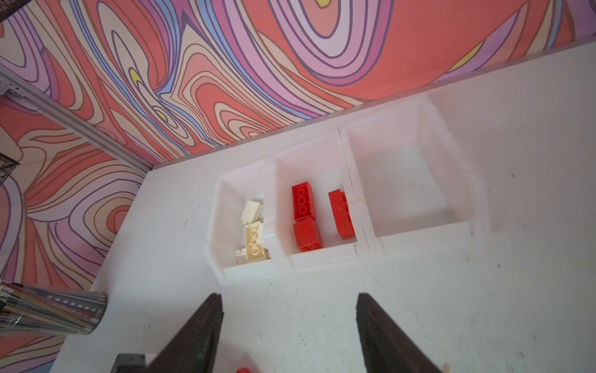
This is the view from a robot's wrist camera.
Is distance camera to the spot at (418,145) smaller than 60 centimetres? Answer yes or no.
yes
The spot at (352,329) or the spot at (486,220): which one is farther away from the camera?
the spot at (352,329)
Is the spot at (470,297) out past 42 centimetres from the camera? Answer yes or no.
no
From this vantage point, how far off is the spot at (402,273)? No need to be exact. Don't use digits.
twenty-six centimetres
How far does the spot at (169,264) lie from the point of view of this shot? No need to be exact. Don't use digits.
forty-seven centimetres
